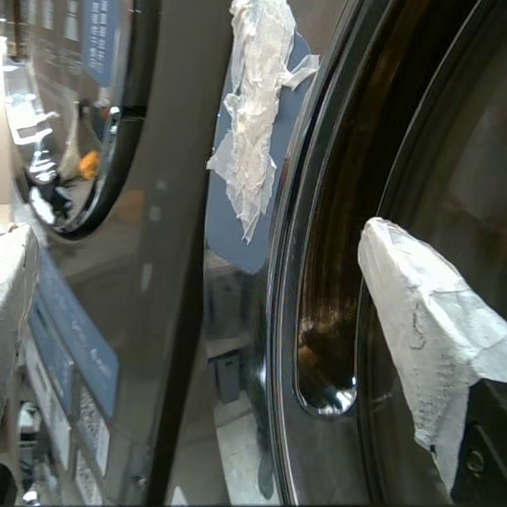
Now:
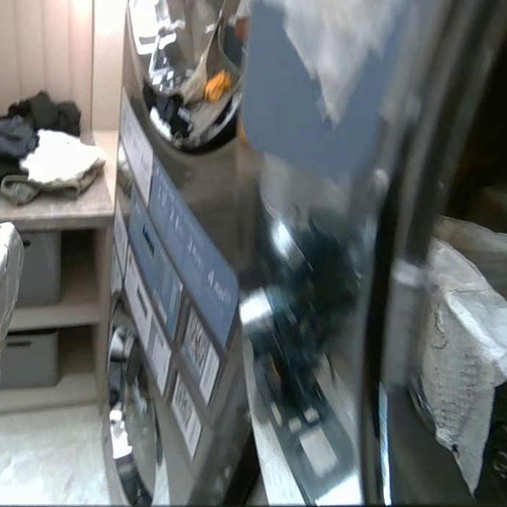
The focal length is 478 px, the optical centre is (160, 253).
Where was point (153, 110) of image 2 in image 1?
[34, 192]
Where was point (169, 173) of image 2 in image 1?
[52, 255]
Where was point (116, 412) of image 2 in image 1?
[31, 489]
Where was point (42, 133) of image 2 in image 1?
out of view
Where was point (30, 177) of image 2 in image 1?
out of view
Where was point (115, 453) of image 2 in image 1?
out of view
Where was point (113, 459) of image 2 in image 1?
out of view
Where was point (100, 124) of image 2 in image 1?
out of view
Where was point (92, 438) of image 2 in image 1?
out of view
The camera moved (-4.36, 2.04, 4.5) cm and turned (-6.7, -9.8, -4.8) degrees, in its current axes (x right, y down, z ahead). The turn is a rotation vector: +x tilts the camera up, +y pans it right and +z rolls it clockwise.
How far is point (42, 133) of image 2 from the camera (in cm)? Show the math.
Match in image 1: out of view, so can't triangulate
Estimated depth ~ 129.8 cm
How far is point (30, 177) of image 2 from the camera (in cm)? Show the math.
Match in image 1: out of view, so can't triangulate
Estimated depth ~ 115.4 cm
